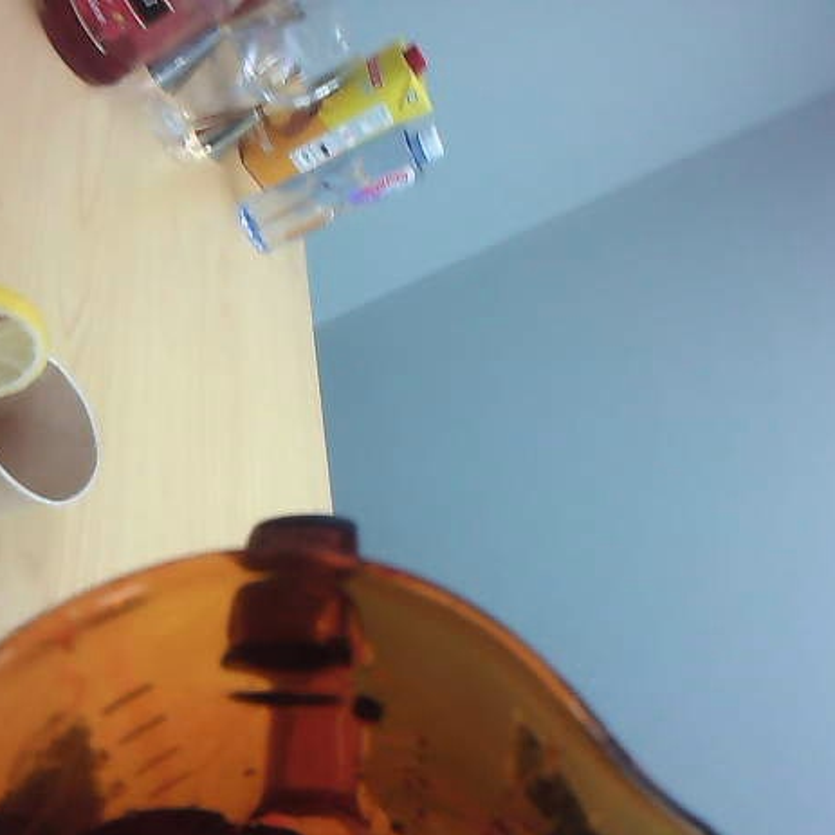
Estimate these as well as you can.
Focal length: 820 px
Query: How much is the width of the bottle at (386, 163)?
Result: around 6 cm
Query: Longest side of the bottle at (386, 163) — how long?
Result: around 24 cm
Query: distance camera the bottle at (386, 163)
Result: around 89 cm
